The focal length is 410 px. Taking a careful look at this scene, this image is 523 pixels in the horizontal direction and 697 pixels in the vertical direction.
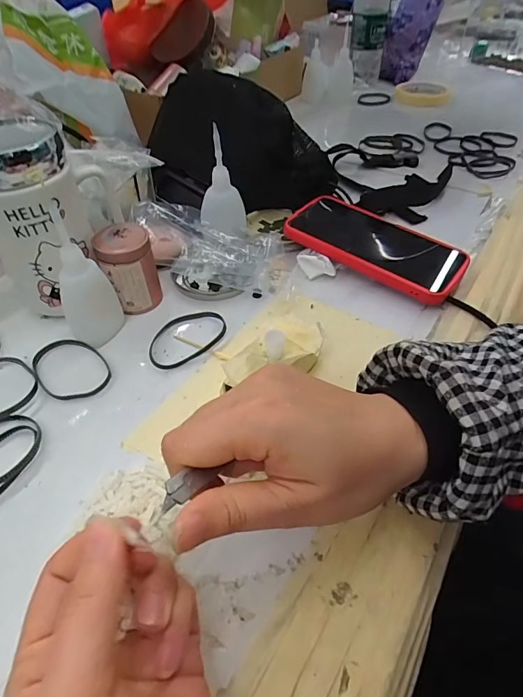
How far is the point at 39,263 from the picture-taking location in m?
0.318

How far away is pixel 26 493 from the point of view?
0.253m

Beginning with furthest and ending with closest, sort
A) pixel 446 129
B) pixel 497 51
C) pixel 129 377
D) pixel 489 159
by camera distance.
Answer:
pixel 497 51 → pixel 446 129 → pixel 489 159 → pixel 129 377

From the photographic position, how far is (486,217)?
469mm

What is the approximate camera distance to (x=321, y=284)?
1.275ft

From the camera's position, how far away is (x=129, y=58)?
635mm

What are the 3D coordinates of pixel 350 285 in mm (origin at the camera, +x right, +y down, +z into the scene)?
(84, -59, 388)

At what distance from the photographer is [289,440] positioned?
0.173m

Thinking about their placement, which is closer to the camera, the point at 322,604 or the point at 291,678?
the point at 291,678

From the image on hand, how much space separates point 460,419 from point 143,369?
0.224 m

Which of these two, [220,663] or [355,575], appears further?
[355,575]

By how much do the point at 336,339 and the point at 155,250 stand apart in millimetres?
207

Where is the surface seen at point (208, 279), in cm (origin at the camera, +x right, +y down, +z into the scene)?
(-4.9, -6.5, 38.6)

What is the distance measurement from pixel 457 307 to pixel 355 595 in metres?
0.248

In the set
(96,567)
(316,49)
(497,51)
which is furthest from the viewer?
(497,51)

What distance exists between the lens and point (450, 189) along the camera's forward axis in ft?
1.683

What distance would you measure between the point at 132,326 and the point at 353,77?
0.781 meters

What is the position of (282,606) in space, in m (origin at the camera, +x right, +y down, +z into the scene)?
(0.011, 0.132, 0.210)

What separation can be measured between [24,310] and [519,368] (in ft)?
1.266

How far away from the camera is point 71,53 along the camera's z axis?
44.7 centimetres

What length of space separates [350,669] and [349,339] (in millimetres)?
217

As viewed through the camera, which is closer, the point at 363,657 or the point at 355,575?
the point at 363,657

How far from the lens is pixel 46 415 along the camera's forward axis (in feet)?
0.952
